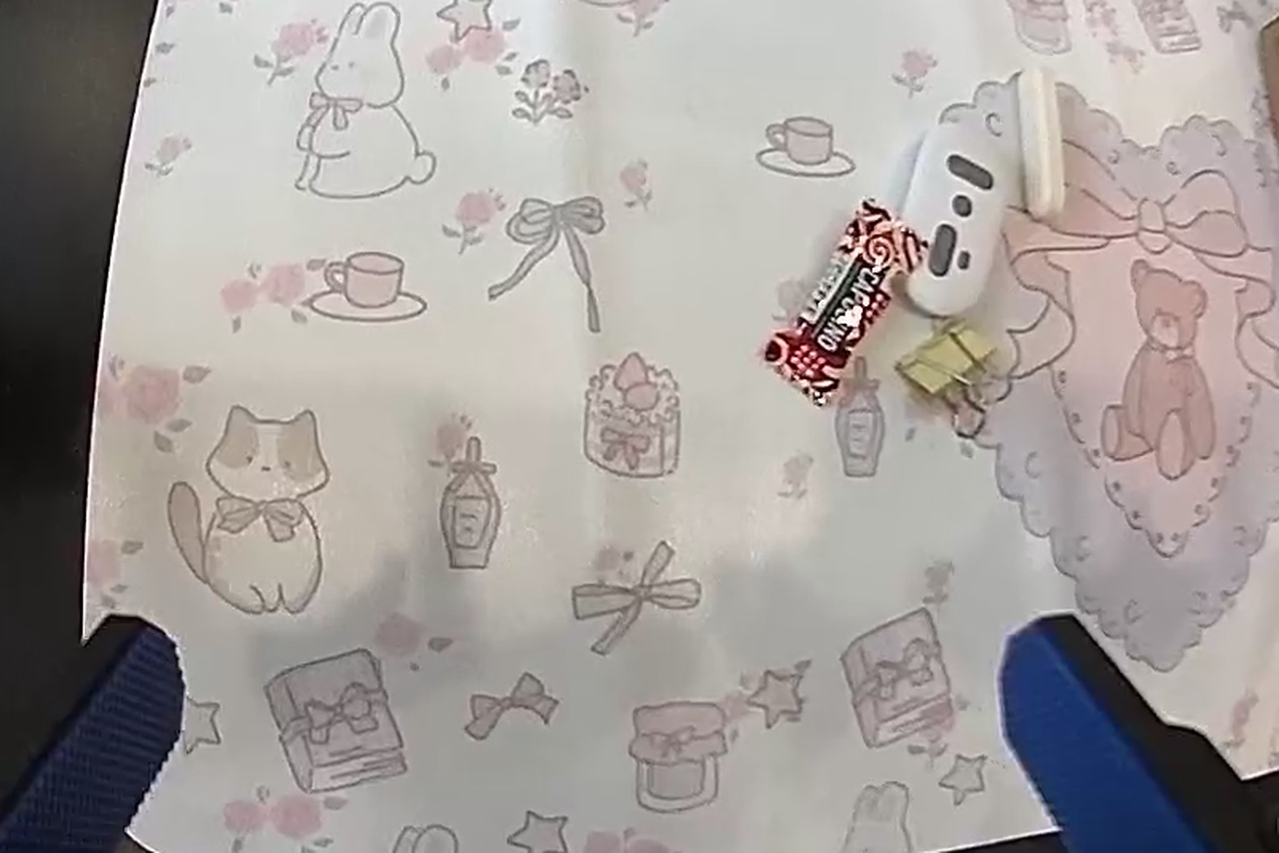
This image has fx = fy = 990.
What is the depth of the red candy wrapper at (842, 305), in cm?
33.5
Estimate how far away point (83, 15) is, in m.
0.30
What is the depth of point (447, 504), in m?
0.29
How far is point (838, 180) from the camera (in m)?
0.33
